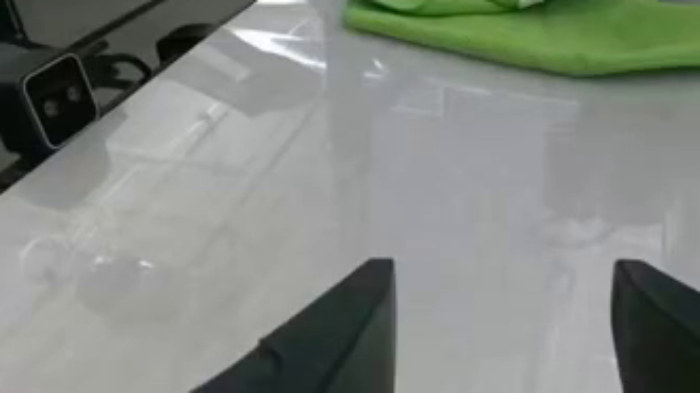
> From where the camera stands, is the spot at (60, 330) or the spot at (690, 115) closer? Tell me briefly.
The spot at (60, 330), it seems.
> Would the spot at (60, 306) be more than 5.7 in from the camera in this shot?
Yes.
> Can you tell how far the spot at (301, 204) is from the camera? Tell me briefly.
About 13.3 in.
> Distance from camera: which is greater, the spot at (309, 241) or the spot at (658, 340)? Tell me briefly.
the spot at (309, 241)
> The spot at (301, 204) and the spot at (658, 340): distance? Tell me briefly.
Approximately 10.3 in.
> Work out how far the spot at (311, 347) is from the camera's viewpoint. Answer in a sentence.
The spot at (311, 347) sits about 3.0 in away.
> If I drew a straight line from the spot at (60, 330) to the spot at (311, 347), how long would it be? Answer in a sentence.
I get 9.2 in.
